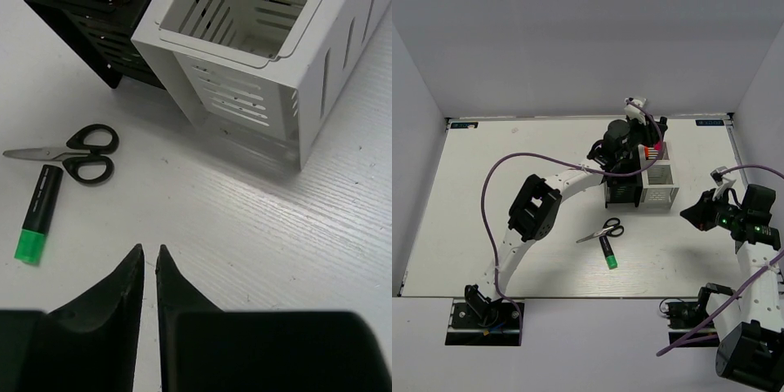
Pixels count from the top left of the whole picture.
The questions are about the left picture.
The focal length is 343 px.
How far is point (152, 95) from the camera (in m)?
0.347
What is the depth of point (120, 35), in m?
0.253
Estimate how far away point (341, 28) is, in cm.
17.7
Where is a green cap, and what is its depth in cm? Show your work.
Location: (30, 247)
Edges: (26, 262), (34, 232)
Size in the image = √((34 − 26)² + (262 − 232)²) = 31 px
Actual size ≈ 3.2 cm
Distance from the camera = focal length × actual size ÷ size in the image = 343 × 3.2 ÷ 31 = 35.4 cm
